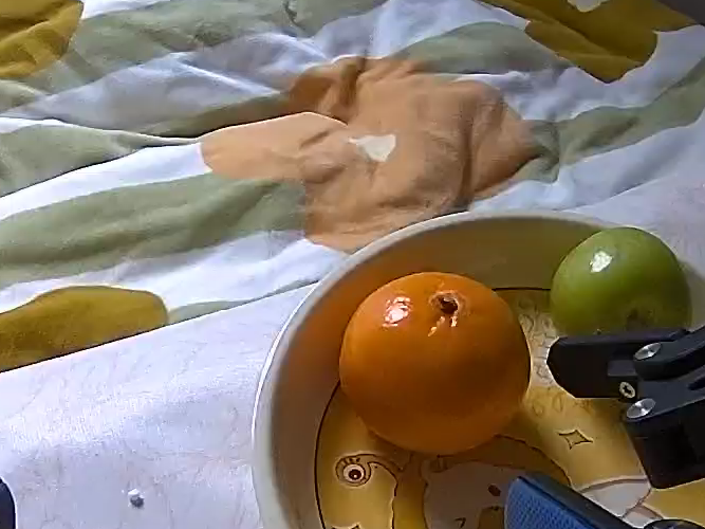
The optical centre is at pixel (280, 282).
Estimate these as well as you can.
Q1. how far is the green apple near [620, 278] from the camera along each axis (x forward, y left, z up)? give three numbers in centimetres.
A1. (24.9, -12.3, 0.8)

